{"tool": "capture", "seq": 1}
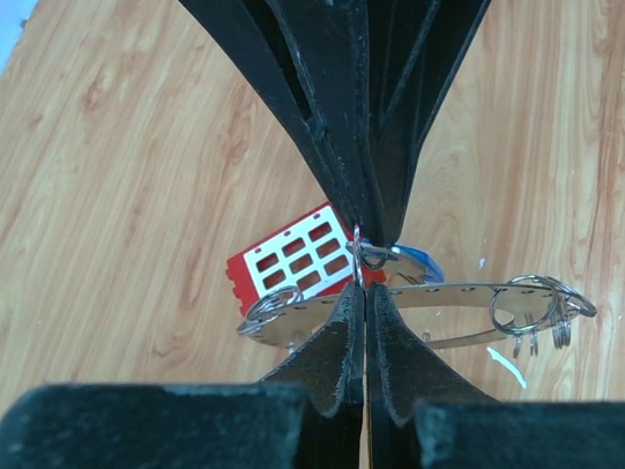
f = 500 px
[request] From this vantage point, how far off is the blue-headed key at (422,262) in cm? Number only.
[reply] 16.2
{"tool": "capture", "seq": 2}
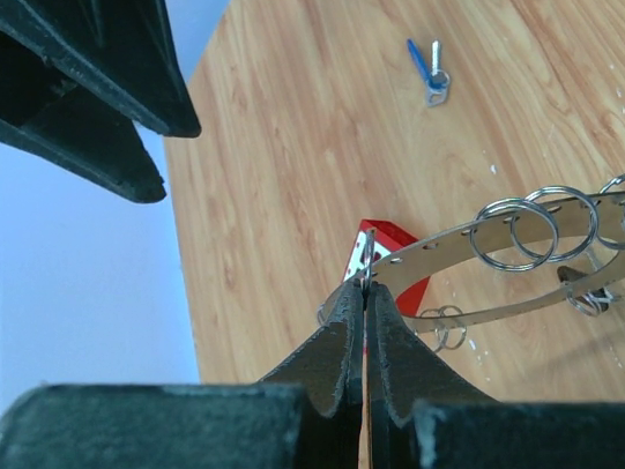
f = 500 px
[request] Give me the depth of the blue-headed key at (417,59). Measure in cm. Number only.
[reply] 39.3
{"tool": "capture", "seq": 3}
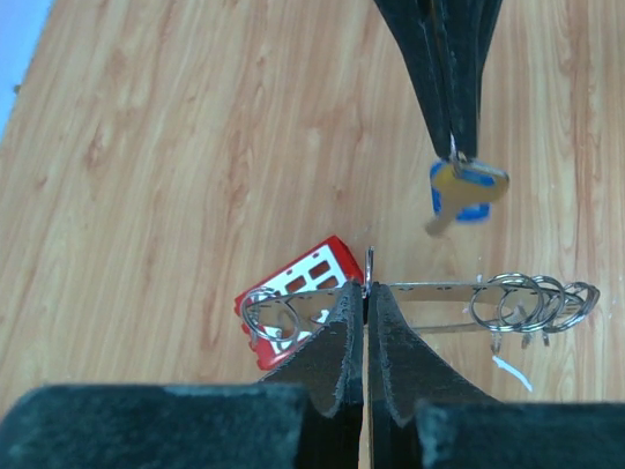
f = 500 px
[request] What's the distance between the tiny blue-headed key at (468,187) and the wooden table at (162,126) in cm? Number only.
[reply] 44.5
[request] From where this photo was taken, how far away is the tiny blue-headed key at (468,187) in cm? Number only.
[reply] 16.2
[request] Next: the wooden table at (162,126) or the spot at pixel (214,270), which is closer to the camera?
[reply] spot at pixel (214,270)
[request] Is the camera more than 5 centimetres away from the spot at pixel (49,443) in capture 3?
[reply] No.
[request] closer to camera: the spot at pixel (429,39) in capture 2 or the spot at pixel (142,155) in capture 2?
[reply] spot at pixel (142,155) in capture 2
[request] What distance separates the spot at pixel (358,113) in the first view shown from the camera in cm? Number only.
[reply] 10.4
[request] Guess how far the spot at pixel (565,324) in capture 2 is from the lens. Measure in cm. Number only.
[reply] 29.0
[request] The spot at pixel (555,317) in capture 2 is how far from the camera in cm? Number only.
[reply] 29.6
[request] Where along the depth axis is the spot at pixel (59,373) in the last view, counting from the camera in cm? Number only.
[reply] 48.9
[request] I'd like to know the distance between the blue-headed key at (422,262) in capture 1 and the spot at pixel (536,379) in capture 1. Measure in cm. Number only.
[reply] 19.1
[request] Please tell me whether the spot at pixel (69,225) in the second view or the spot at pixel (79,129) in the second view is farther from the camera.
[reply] spot at pixel (69,225) in the second view
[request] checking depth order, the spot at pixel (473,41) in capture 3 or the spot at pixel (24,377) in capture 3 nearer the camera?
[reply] spot at pixel (473,41) in capture 3
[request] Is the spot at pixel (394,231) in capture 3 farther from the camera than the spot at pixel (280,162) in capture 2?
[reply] No.
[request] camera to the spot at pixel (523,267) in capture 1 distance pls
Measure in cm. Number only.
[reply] 32.4
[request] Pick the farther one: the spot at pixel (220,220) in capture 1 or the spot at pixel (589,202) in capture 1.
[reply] spot at pixel (220,220) in capture 1
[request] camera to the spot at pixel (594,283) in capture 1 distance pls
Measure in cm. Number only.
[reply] 30.4
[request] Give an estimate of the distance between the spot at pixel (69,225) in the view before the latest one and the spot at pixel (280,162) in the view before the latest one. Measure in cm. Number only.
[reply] 40.1
